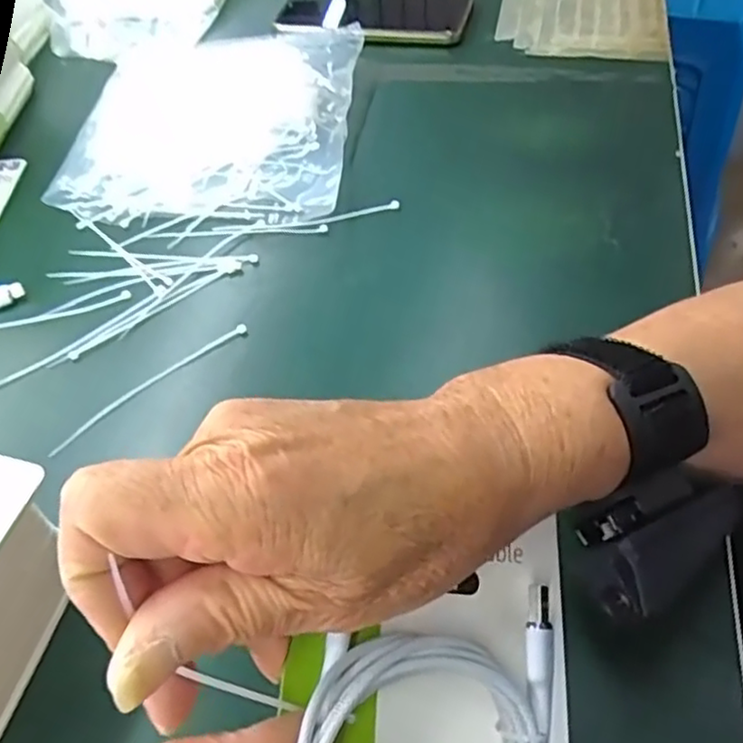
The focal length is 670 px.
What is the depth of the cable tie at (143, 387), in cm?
35.5
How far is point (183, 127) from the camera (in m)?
0.47
